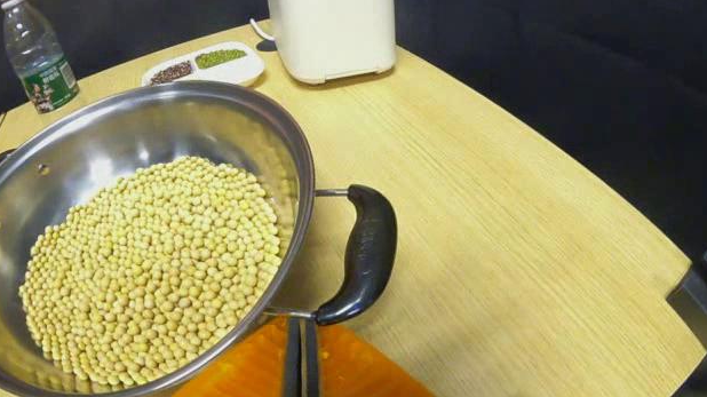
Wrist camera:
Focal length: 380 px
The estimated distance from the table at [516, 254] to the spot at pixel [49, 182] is 0.354 metres.
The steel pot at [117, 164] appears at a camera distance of 0.260 metres.
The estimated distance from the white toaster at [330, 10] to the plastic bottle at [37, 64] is 0.314 metres.
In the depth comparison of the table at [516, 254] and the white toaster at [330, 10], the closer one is the table.
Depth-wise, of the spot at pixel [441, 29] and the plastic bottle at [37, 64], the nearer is the plastic bottle at [37, 64].
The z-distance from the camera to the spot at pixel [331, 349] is 0.119 metres.
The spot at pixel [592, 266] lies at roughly 0.206 metres from the camera.
